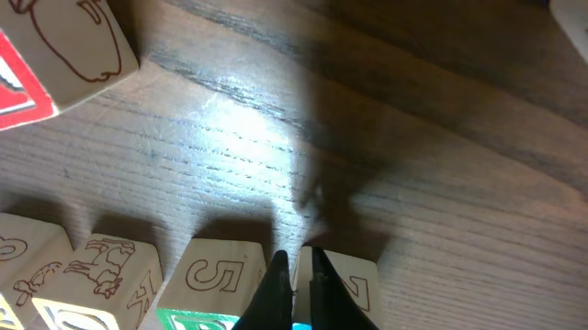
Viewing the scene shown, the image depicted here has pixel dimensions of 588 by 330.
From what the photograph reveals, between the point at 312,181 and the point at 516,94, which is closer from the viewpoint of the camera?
the point at 516,94

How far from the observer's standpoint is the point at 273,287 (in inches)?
2.74

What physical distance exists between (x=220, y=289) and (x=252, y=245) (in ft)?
0.071

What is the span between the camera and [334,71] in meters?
0.077

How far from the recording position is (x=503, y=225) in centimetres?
9.8

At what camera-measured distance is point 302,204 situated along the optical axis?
0.103m

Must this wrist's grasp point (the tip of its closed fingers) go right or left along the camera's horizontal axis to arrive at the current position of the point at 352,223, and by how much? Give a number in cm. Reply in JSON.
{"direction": "right", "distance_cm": 2.2}

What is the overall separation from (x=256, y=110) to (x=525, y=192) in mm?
84

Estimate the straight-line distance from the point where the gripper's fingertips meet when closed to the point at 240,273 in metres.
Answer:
0.021

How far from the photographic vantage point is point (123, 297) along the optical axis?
107mm

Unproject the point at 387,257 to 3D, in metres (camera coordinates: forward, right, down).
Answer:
(0.112, 0.036, 0.035)

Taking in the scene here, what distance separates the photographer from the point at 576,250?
0.326ft

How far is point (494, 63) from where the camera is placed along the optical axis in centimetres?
7.1

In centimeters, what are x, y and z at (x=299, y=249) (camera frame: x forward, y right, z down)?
(11.6, 0.3, 3.4)

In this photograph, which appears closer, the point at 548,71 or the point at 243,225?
the point at 548,71

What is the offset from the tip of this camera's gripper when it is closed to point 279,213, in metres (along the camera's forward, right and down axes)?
(0.012, -0.004, -0.017)

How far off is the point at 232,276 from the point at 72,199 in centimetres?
7.2

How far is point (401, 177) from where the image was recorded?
0.092m

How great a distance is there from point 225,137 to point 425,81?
58 mm

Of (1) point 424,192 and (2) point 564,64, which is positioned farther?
(1) point 424,192

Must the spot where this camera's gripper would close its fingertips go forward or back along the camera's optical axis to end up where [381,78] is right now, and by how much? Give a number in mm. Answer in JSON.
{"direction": "back", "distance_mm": 18}

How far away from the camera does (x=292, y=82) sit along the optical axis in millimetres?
80

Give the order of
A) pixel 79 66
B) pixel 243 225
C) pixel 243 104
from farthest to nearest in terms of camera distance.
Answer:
1. pixel 243 225
2. pixel 243 104
3. pixel 79 66

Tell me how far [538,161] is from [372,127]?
0.048 metres

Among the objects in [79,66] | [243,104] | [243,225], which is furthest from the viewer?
[243,225]

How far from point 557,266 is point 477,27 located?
0.092 metres

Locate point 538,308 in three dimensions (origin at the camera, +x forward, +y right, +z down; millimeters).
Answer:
(118, 99, 58)
